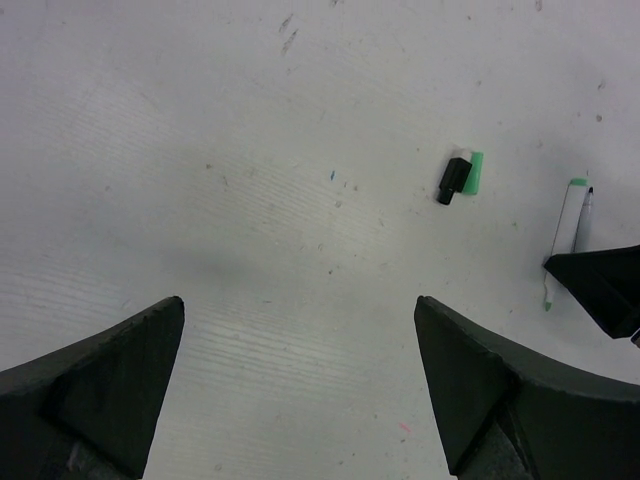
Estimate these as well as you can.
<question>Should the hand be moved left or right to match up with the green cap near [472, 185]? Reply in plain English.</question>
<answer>To line up with the green cap near [472, 185], the gripper must shift right.</answer>
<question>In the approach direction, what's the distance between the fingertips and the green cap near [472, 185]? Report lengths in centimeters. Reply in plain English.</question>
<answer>The remaining forward travel before the fingers are even with the green cap near [472, 185] is 13.7 centimetres.</answer>
